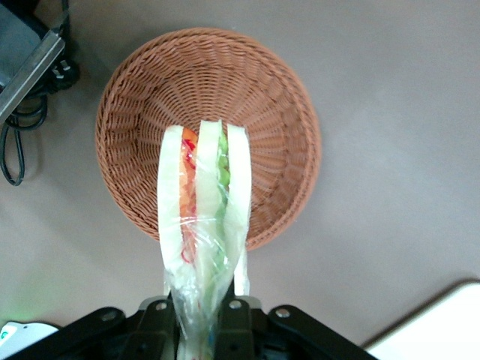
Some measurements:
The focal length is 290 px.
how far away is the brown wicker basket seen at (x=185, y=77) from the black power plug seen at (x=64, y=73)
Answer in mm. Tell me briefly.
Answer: Somewhere around 166 millimetres.
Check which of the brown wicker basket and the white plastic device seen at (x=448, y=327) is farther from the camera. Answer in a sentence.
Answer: I think the white plastic device.
